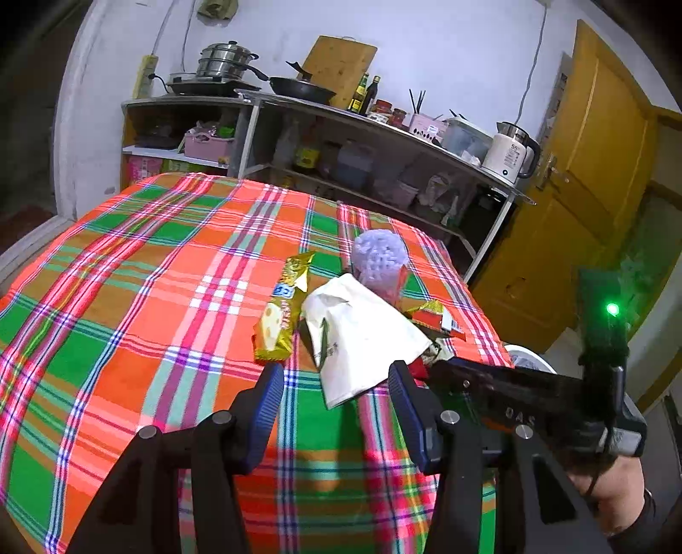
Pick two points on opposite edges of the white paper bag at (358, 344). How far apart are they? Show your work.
Physical span ≈ 7.9 cm
Edges: (320, 286), (382, 380)
Span in the image = √((382 − 320)² + (380 − 286)²) = 113 px
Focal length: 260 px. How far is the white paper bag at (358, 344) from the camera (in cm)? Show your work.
Depth = focal length × physical span ÷ span in the image = 260 × 7.9 ÷ 113 = 18.2 cm
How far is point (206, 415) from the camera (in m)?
0.13
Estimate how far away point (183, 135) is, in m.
0.87
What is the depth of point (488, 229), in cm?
109.4
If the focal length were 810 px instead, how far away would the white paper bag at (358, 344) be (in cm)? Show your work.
Depth = focal length × physical span ÷ span in the image = 810 × 7.9 ÷ 113 = 56.6 cm
